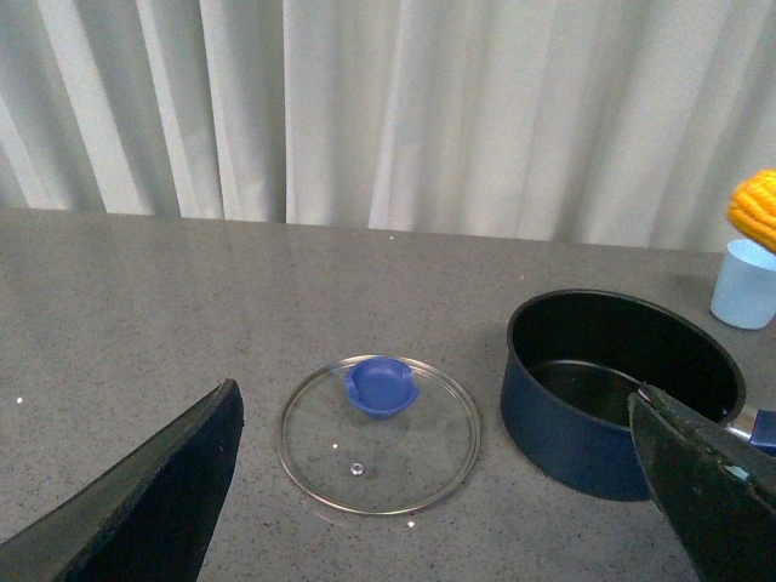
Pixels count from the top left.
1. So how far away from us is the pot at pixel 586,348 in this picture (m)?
0.469
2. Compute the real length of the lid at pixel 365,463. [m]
0.166
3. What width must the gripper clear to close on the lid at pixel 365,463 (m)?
0.118
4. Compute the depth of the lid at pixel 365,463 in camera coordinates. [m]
0.378
